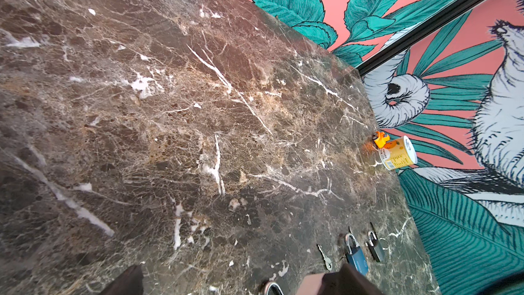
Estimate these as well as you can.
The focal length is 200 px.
Is the gripper's horizontal pixel coordinate smaller or larger than the grey padlock's, when x is measured from the left edge of the camera image? smaller
Would the grey padlock appear on the right or left if this photo were shown mirrored? left
